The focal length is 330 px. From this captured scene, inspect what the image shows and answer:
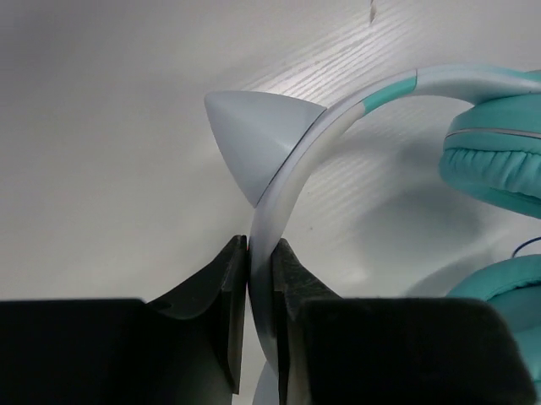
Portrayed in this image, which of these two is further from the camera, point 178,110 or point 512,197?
point 178,110

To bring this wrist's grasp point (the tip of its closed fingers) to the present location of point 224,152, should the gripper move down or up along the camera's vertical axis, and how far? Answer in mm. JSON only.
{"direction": "up", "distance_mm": 40}

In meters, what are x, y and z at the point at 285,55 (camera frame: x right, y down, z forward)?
(0.008, -0.097, 0.210)

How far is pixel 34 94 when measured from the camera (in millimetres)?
212

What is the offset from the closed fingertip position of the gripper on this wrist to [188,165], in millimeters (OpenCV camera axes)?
(-51, -44, 70)

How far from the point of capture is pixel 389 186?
0.732 ft

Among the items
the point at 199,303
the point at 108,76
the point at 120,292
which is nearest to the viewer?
the point at 199,303

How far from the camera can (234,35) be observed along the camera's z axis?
20.8 cm

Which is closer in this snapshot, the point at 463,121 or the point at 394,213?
the point at 463,121

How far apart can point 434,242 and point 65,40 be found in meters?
0.278

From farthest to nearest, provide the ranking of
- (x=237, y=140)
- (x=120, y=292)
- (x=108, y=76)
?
(x=120, y=292) > (x=108, y=76) > (x=237, y=140)

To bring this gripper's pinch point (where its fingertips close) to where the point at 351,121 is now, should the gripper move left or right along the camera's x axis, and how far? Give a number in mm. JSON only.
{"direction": "right", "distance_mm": 34}

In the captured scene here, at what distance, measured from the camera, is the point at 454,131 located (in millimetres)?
141

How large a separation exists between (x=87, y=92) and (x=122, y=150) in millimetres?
43

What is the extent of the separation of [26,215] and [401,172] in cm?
25.6

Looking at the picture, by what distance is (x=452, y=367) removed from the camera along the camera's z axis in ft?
0.097

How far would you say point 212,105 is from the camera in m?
0.138

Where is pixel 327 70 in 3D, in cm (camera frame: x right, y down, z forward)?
(3.5, -8.8, 21.2)

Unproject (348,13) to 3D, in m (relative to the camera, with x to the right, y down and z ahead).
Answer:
(0.048, -0.123, 0.207)

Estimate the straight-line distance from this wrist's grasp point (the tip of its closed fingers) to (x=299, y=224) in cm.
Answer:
8.1

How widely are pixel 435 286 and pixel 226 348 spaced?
0.658ft

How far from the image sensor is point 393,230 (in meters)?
0.228

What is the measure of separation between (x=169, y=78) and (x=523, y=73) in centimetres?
18.6

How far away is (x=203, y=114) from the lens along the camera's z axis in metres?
0.215

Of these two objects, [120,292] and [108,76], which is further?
[120,292]

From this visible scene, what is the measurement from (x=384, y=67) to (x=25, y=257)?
27.4cm

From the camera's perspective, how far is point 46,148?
0.217 metres
